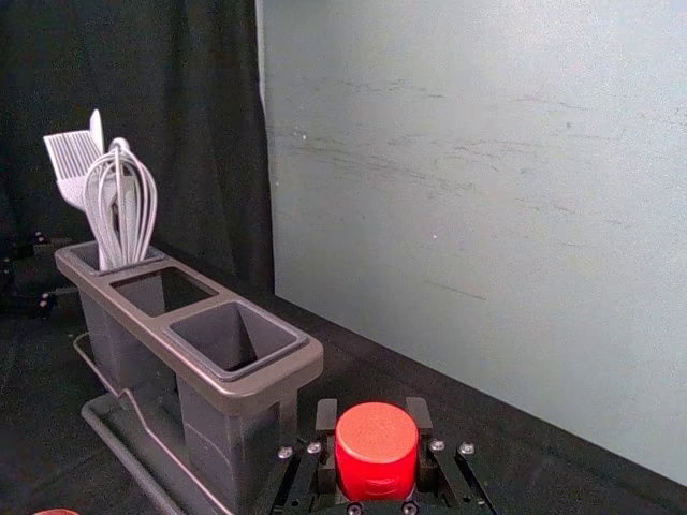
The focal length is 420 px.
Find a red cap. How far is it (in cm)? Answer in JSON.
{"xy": [376, 442], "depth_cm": 13.1}
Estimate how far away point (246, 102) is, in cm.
89.8
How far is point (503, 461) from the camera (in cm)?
35.3
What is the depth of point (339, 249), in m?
0.909
